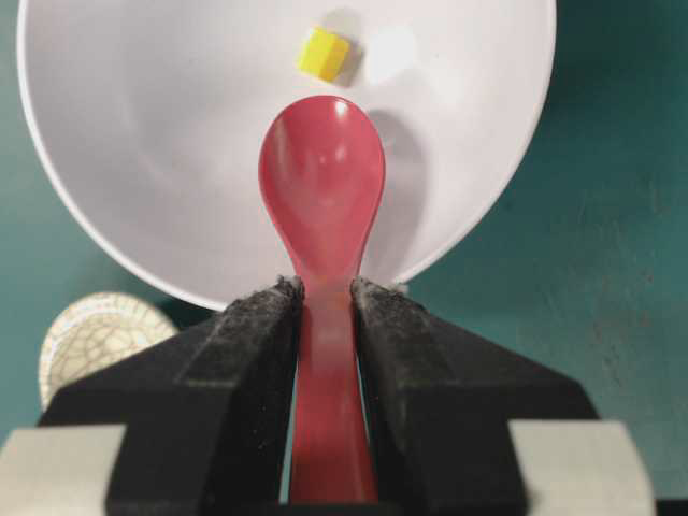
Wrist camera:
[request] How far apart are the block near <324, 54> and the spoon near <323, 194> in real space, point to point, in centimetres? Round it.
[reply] I get 6 cm.
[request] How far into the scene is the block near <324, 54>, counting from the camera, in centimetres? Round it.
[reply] I'd say 23 cm.
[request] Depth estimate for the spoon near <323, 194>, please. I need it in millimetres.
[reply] About 191 mm from the camera.
